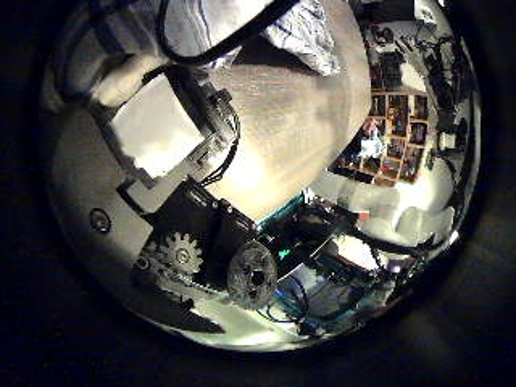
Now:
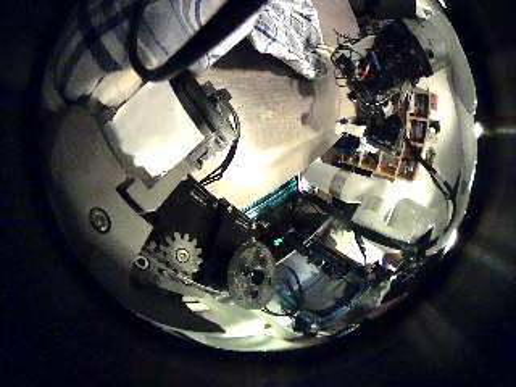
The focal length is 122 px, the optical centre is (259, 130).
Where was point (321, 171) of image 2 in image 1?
[329, 182]
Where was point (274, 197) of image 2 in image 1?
[280, 211]
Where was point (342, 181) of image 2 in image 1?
[350, 191]
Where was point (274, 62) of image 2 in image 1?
[287, 55]
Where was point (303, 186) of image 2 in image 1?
[309, 197]
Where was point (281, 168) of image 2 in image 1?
[292, 179]
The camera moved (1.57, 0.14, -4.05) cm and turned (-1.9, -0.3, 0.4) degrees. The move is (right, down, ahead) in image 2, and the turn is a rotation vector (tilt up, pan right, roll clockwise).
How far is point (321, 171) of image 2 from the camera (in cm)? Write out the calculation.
In image 1: (329, 182)
Lens distortion: too large to triangulate
Estimated depth ≈ 37.7 cm
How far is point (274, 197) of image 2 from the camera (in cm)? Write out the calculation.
In image 1: (280, 211)
Lens distortion: too large to triangulate
Estimated depth ≈ 39.3 cm
